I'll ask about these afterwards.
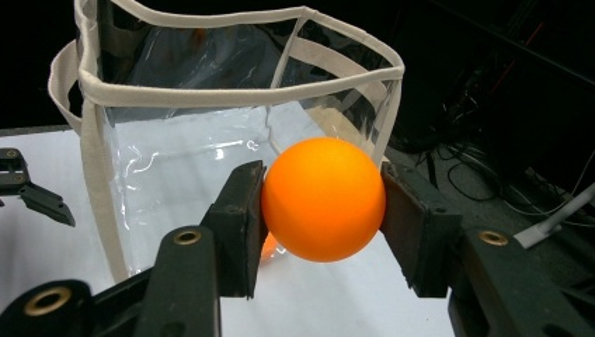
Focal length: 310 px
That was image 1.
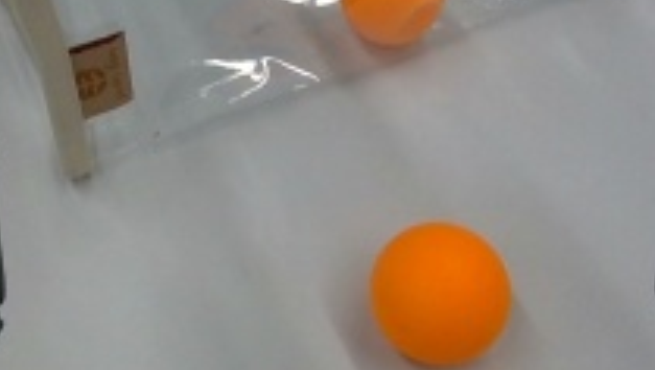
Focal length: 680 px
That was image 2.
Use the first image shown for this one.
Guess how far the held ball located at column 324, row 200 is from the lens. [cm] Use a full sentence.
The range from the camera to the held ball located at column 324, row 200 is 7.4 cm.
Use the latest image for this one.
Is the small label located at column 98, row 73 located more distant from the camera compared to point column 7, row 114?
No.
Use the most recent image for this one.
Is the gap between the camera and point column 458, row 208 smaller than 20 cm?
No.
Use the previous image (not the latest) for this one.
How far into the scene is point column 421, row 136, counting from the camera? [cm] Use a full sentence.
Along the camera's viewing axis, point column 421, row 136 is 163.6 cm out.
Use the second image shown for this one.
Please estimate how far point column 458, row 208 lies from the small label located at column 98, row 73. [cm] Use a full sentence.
From point column 458, row 208 to the small label located at column 98, row 73 it is 12.8 cm.
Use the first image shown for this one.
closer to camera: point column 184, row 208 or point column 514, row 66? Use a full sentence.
Looking at point column 184, row 208 and point column 514, row 66, the camera sits closer to point column 184, row 208.
